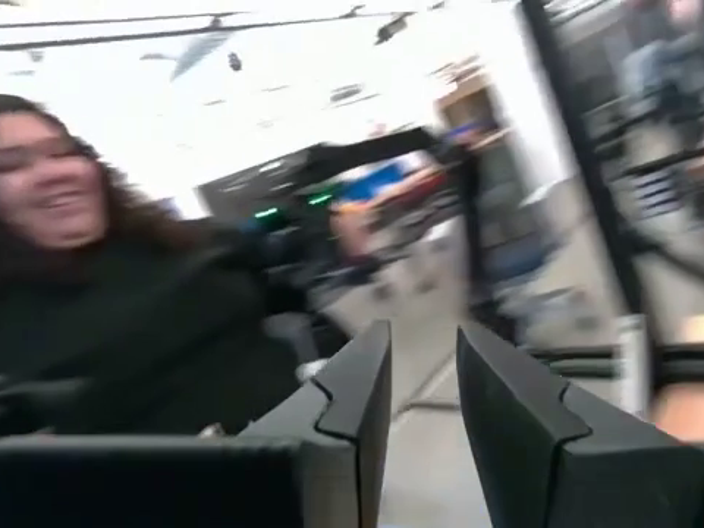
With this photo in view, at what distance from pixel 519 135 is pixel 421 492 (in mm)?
3160

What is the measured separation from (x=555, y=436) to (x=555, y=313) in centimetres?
307.3

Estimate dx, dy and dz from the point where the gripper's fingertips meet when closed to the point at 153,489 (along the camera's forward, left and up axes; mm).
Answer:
(-73, 32, 1)

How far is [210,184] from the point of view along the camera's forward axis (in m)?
4.349

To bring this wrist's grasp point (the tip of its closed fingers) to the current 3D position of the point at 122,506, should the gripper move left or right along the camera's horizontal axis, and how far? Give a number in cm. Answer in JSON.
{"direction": "left", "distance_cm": 3.5}

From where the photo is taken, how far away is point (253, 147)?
14.736 feet

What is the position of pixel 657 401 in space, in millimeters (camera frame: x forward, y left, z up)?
(617, -415, -186)

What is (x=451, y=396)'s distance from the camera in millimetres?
2511

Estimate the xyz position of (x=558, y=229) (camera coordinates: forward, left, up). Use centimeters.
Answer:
(283.6, -126.5, 21.2)

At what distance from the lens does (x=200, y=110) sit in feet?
14.111

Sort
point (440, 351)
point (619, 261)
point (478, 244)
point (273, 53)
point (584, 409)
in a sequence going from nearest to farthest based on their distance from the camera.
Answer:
point (584, 409) → point (619, 261) → point (478, 244) → point (440, 351) → point (273, 53)

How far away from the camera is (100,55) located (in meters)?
3.898

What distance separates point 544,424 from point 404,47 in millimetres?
5077

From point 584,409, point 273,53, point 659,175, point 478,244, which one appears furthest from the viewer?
point 273,53

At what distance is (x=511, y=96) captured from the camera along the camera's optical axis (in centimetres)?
400.2

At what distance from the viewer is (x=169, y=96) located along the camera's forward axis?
4.190m

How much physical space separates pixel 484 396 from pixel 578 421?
0.026m

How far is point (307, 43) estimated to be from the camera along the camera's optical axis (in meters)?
4.551

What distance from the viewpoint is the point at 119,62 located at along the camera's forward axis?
3.977m

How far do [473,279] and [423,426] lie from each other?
179.9 cm

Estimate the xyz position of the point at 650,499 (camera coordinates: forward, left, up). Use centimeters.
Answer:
(4.2, -2.7, -2.2)

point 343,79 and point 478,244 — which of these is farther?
point 343,79

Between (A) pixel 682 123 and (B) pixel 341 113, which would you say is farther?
(B) pixel 341 113

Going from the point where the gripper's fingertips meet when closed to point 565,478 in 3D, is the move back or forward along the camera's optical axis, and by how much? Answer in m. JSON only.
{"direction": "back", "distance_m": 0.051}

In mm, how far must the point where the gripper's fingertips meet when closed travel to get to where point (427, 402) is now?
2604

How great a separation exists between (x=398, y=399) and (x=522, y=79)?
9.549 feet

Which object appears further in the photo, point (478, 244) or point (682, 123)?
point (682, 123)
